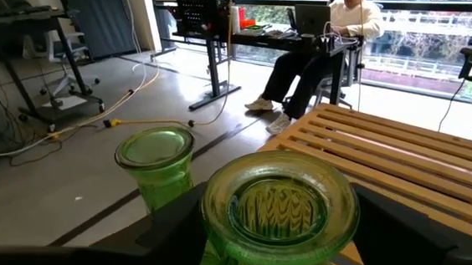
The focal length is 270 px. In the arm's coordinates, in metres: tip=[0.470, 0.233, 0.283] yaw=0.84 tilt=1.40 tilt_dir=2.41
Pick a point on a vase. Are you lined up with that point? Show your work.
Vase: pixel (279, 206)
Going straight down, the gripper lands at: (276, 192)
Gap right in the picture ≈ 0.000 m
Gap up in the picture ≈ -0.019 m
Picture right, in the arm's axes = (cos(yaw), sin(yaw)) = (cos(0.84), sin(0.84)) = (0.667, 0.745)
Picture up, in the arm's axes = (-sin(yaw), cos(yaw)) = (-0.745, 0.667)
Move = gap right × picture right + gap up × picture up = 0.000 × (0.667, 0.745) + (-0.019) × (-0.745, 0.667) = (0.014, -0.013) m
Target = tip + move = (0.470, 0.233) + (0.014, -0.013) = (0.484, 0.220) m
Length of the move = √(0.014² + (-0.013)²) = 0.019 m
Lined up (within 0.02 m)? 0.019 < 0.02, so yes
